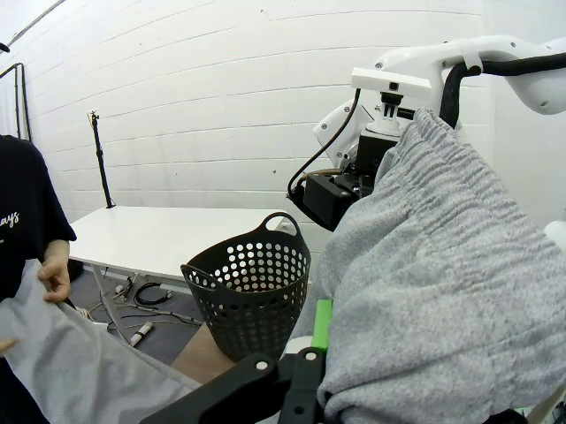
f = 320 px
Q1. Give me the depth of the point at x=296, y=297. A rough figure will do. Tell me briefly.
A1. Maybe 2 ft.

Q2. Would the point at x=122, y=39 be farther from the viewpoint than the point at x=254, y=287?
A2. Yes

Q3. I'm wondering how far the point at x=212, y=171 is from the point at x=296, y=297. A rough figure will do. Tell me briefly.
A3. Approximately 5 ft.

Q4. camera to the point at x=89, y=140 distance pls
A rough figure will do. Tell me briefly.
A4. Around 7 ft.

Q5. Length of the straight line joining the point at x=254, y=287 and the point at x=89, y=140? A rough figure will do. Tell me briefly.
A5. Looks like 7 ft.

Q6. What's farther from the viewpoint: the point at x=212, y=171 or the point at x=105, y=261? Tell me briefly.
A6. The point at x=212, y=171, it's more distant.

